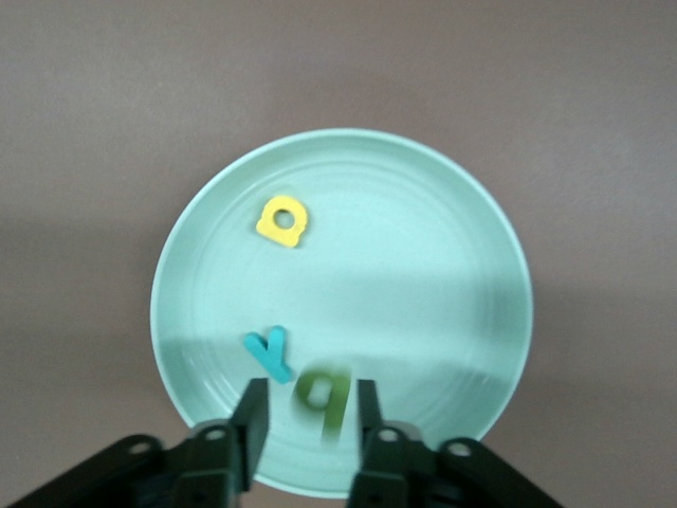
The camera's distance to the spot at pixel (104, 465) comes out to 4.1 inches.
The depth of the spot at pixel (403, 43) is 8.6 inches.
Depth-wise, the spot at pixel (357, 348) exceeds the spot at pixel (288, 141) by 1.5 inches.
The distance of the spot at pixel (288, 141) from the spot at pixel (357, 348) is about 4.7 inches.
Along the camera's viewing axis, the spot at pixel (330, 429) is 9.4 inches out.
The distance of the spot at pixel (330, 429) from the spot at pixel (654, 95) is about 10.4 inches.
